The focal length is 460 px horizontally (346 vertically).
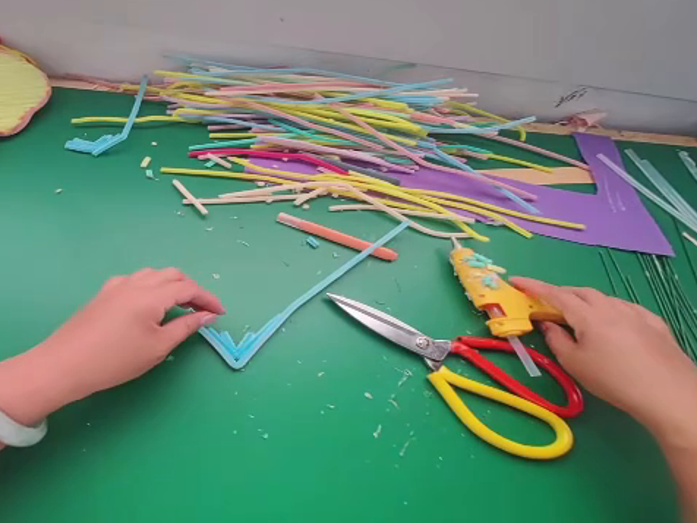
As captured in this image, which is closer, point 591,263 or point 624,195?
point 591,263

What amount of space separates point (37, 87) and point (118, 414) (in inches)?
18.23

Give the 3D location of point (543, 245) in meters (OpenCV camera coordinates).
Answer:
(0.186, -0.026, 0.539)

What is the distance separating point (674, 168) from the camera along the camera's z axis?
2.286 feet

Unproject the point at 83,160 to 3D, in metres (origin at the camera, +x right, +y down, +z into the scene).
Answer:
(-0.280, -0.140, 0.424)

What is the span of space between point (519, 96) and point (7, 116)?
0.656 m

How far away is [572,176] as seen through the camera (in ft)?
2.055

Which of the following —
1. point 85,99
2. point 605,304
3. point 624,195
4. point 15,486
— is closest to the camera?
point 15,486

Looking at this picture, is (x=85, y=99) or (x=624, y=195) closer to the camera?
(x=85, y=99)

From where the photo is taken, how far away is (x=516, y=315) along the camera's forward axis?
1.433ft

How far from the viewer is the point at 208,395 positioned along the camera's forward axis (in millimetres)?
340

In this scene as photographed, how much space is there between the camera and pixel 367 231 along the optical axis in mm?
470

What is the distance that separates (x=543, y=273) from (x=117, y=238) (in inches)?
16.15

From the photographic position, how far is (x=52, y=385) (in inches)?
9.14

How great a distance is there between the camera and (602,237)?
0.572m

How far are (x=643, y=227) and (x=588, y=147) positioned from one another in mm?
166

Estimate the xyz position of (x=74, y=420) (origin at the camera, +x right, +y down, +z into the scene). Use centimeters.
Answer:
(-19.0, 14.7, 30.0)

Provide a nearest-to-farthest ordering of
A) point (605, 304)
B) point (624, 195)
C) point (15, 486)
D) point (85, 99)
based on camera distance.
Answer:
point (15, 486) → point (605, 304) → point (85, 99) → point (624, 195)

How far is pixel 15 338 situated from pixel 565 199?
0.602 meters

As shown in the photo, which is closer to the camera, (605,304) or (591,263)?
(605,304)

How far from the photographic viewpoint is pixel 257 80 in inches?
19.59

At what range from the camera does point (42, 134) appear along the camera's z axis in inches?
16.92

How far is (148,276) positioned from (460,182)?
37.5 centimetres
